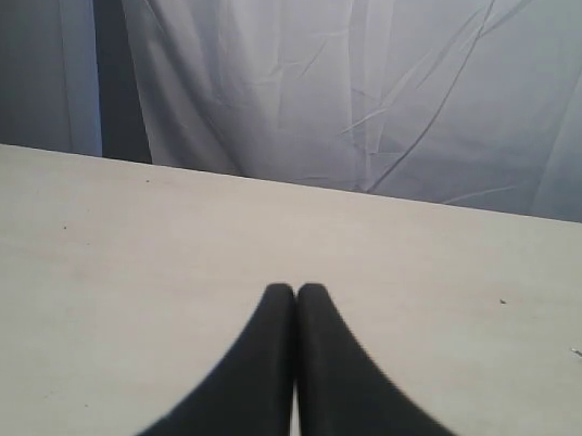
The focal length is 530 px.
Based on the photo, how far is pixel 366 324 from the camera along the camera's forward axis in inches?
18.98

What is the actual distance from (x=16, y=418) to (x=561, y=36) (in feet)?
2.42

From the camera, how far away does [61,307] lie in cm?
45.0

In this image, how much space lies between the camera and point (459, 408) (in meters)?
0.42

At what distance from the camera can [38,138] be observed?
1.07 meters

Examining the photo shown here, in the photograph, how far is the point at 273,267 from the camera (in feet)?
1.75

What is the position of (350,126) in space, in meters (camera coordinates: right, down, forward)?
(0.091, -0.141, 0.811)

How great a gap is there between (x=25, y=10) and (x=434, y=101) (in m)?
0.72

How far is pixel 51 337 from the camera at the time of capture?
0.42 meters

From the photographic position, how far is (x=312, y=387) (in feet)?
0.26

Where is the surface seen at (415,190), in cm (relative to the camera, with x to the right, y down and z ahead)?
(20.0, -4.5, 85.9)

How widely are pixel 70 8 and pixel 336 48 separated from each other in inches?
19.44

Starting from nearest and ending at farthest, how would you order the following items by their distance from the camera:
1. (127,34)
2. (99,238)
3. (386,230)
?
(99,238) → (386,230) → (127,34)

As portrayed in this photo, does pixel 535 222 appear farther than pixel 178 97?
No

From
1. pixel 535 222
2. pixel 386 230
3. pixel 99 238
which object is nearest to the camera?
pixel 99 238

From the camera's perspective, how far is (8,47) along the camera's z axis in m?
0.96

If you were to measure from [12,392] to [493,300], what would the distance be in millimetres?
422

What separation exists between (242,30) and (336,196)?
29.0 centimetres

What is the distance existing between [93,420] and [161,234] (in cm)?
22.1

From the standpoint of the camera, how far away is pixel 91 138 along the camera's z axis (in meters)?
1.06

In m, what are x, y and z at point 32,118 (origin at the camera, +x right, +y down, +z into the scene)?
(-0.507, -0.195, 1.044)

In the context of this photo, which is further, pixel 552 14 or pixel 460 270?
pixel 552 14

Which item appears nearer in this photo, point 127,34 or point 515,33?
point 515,33
